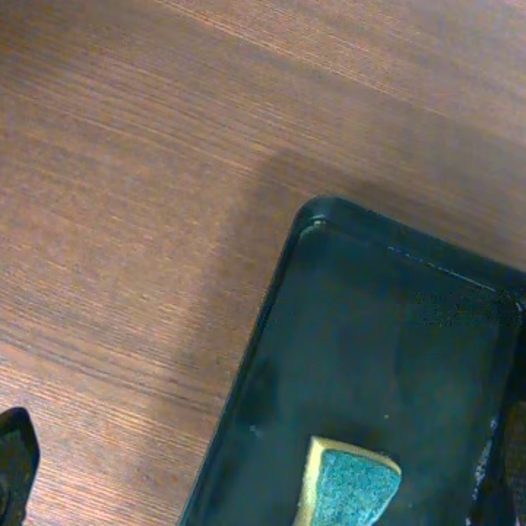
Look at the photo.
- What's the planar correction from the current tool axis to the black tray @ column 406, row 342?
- 9 cm right, 12 cm down
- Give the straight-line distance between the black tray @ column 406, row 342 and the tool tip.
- 25 cm
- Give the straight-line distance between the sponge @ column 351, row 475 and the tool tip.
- 21 cm
